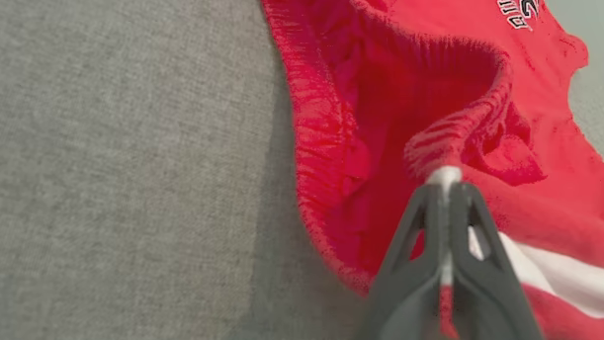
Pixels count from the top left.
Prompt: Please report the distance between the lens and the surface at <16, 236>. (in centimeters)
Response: 13.5 cm.

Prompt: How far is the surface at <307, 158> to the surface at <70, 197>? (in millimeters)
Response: ~71 mm

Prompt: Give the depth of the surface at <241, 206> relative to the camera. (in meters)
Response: Roughly 0.164 m.

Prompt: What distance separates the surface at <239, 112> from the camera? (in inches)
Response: It's 6.9 in away.

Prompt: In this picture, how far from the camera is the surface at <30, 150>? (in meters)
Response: Somewhere near 0.143 m.

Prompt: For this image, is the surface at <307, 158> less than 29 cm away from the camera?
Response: yep

